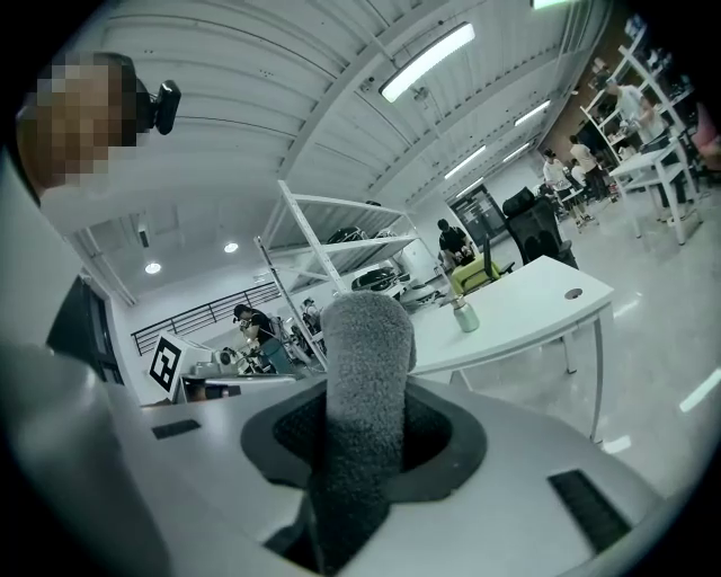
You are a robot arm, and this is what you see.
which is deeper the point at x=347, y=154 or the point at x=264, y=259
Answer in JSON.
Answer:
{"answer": "point at x=347, y=154"}
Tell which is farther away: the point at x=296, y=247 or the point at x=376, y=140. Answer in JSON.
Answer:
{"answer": "point at x=376, y=140"}
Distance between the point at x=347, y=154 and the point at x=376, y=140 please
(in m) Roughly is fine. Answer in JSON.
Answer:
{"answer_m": 0.5}
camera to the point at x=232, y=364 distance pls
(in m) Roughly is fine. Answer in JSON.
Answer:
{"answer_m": 0.2}
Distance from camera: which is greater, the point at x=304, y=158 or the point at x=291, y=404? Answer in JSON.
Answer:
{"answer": "point at x=304, y=158"}
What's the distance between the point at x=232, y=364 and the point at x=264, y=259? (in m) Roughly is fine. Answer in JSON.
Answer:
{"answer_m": 1.3}
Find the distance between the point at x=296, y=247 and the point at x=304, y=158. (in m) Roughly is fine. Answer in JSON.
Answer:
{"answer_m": 1.2}
